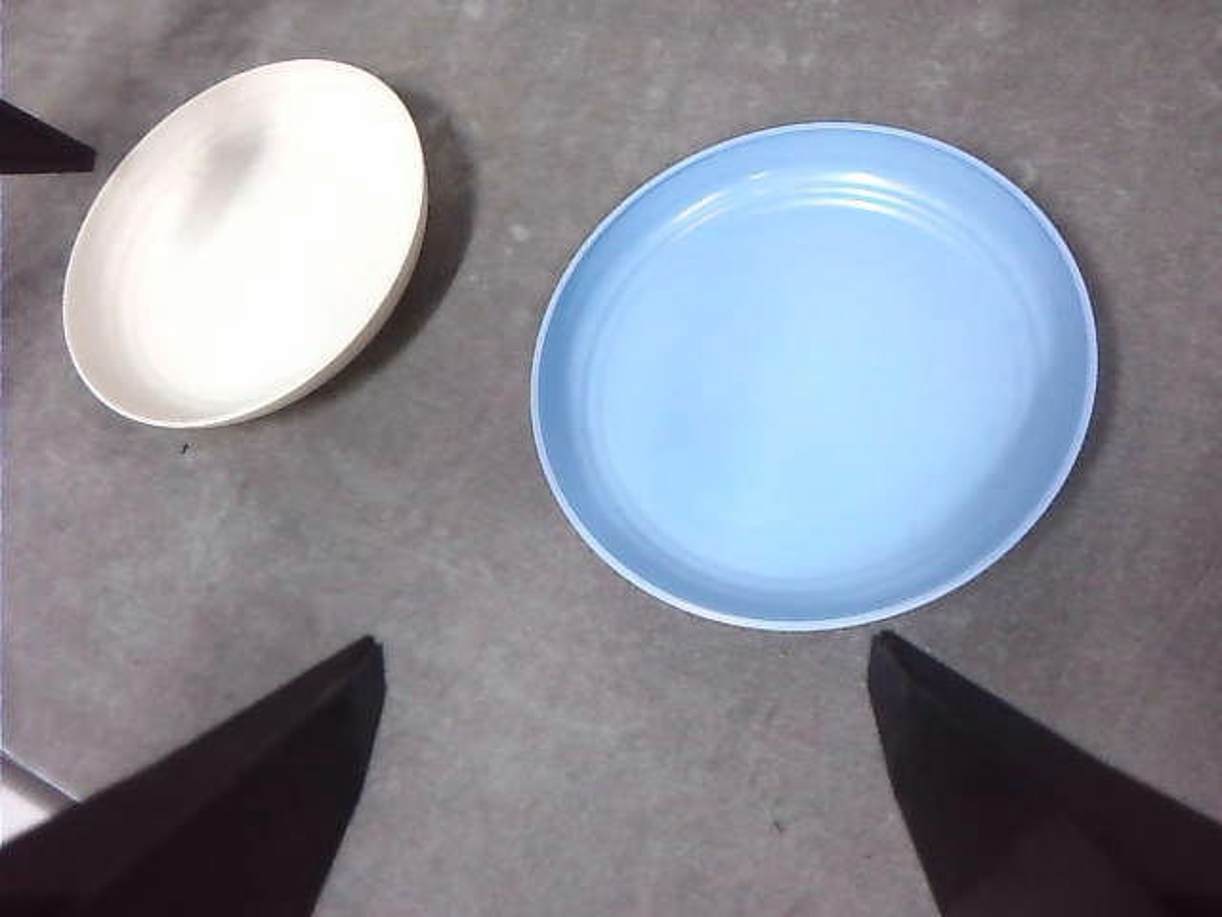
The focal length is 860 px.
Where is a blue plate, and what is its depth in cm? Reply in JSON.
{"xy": [820, 373], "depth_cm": 32.7}
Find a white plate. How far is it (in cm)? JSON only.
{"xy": [245, 237], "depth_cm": 43.5}
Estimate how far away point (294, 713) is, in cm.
9.7
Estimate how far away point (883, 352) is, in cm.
32.3
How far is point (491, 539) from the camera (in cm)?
34.9
